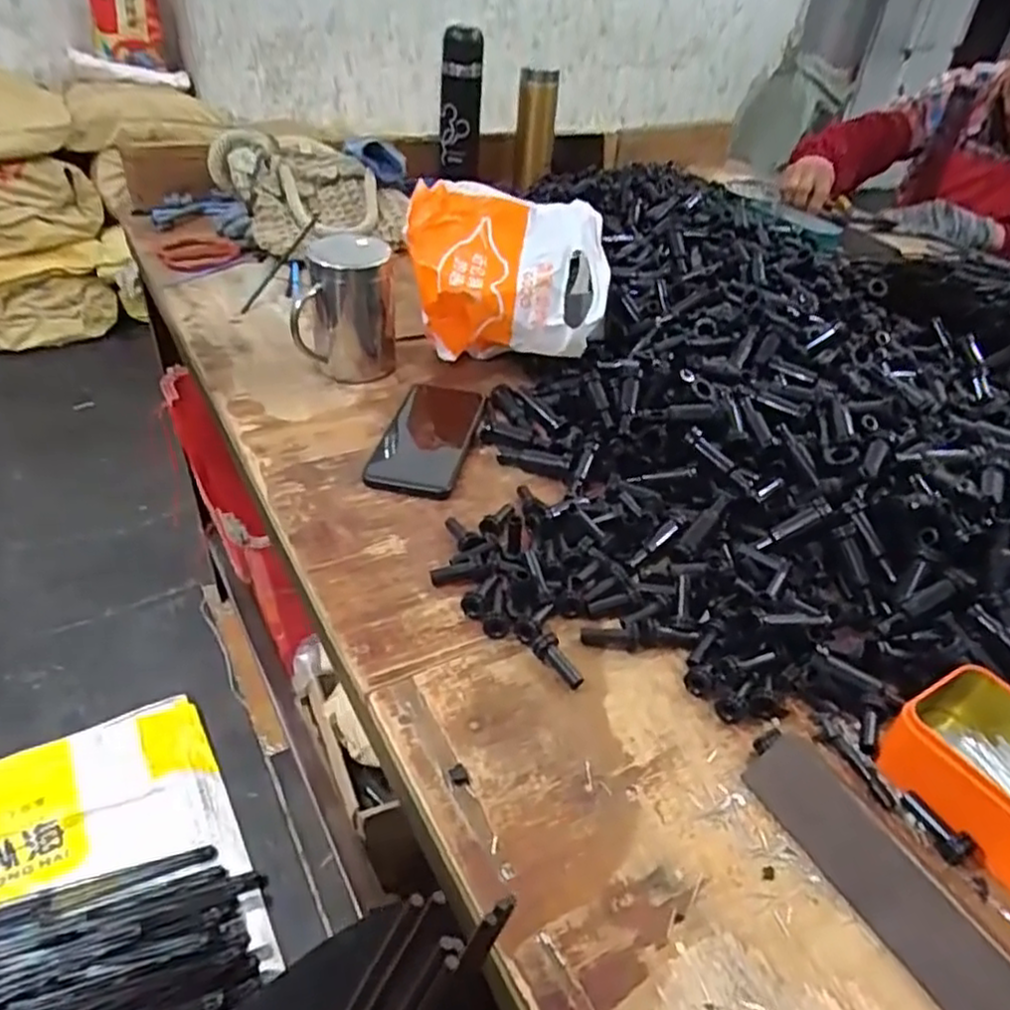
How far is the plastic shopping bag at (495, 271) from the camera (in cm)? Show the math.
Opposite edges: (413, 271), (610, 271)
Real size: about 19.7 cm
Size in the image = 610 - 413 = 197 px
Focal length: about 730 px
Distance = focal length * real size / size in the image = 730 * 19.7 / 197 = 73.0 cm
